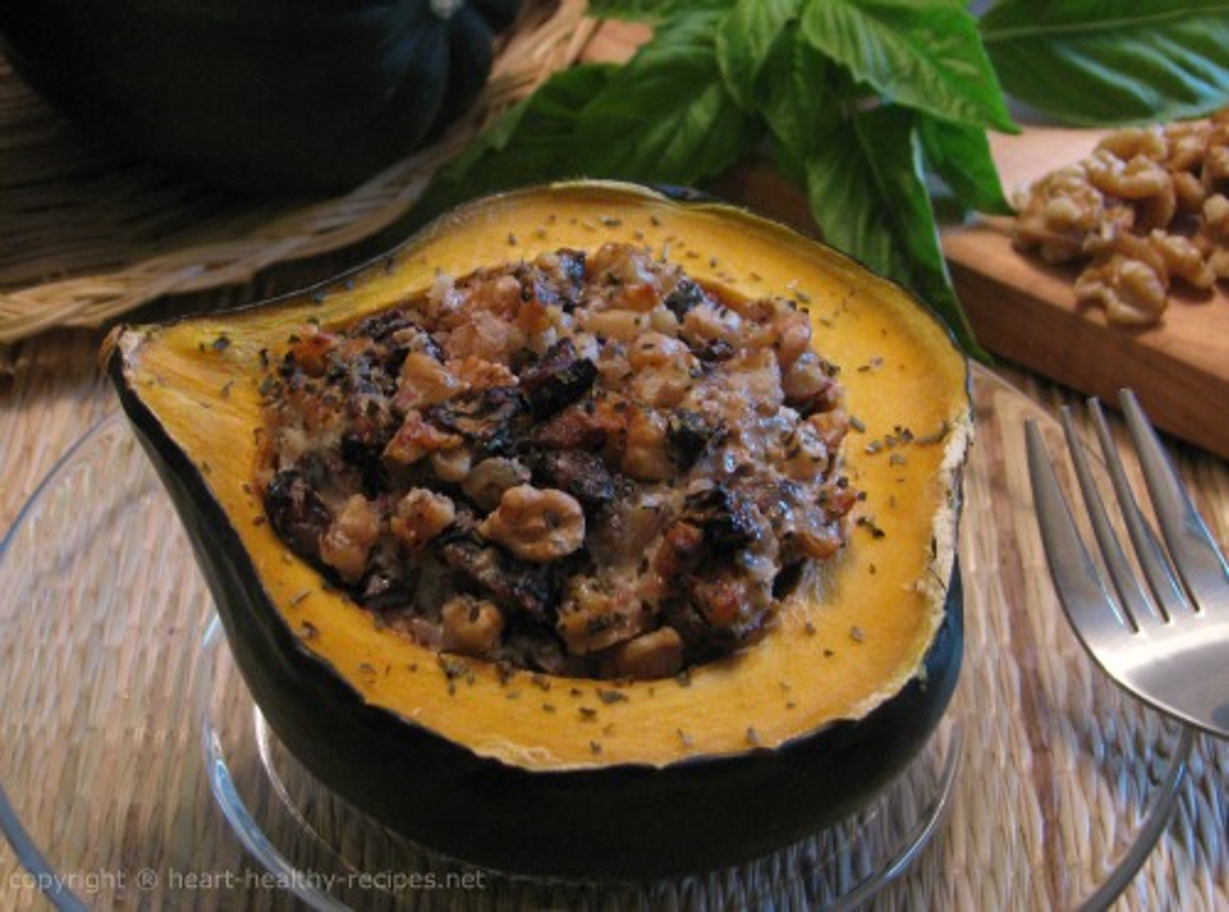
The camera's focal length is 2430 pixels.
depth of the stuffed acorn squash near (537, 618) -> 13.9 in
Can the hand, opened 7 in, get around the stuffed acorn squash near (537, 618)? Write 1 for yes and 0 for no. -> 1
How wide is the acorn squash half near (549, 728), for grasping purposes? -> 4.4 in
